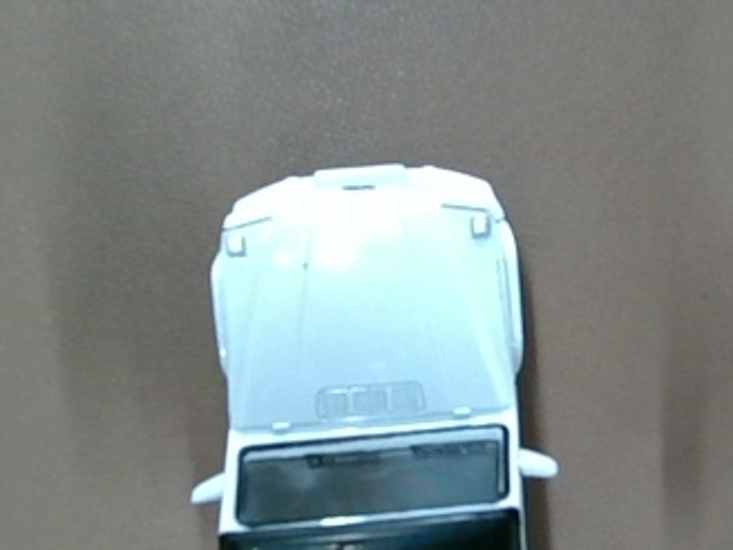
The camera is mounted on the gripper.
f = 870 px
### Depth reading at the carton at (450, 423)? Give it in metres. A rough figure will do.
I can't answer that: there isn't a carton in the photo.

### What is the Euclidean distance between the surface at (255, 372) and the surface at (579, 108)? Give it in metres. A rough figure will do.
About 0.08 m apart.

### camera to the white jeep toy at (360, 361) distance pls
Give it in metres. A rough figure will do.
Somewhere near 0.14 m.

